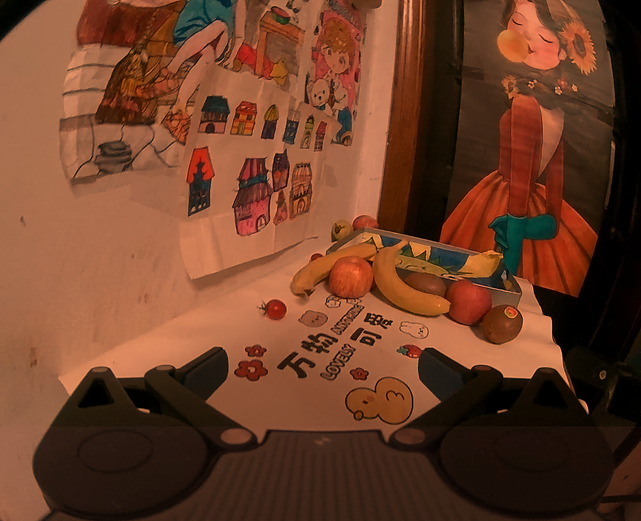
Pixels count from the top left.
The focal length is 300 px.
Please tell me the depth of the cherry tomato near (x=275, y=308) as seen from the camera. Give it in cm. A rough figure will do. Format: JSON {"value_cm": 36}
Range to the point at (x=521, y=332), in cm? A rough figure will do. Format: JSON {"value_cm": 39}
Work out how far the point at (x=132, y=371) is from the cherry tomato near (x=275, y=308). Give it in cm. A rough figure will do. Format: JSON {"value_cm": 19}
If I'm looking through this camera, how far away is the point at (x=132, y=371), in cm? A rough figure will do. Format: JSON {"value_cm": 23}
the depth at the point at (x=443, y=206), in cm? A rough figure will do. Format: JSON {"value_cm": 93}
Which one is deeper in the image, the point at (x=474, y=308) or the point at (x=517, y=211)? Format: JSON {"value": "point at (x=517, y=211)"}
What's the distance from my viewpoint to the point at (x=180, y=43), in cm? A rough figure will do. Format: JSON {"value_cm": 21}
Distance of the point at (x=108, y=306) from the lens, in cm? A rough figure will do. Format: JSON {"value_cm": 25}
